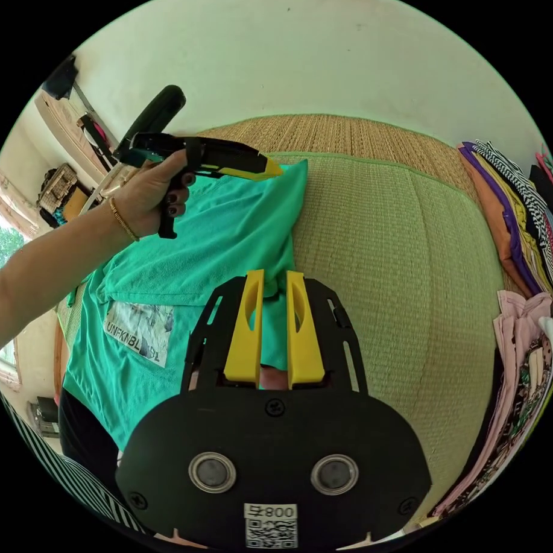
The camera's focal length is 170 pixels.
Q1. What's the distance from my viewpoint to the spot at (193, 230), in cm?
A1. 25.6 centimeters

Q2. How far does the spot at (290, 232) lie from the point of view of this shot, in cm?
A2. 21.8 centimeters

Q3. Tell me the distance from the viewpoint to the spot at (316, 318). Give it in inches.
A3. 3.2 inches

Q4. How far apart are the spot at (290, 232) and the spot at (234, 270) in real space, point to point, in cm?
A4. 8.8 centimeters

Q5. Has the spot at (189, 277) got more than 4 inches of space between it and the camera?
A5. Yes

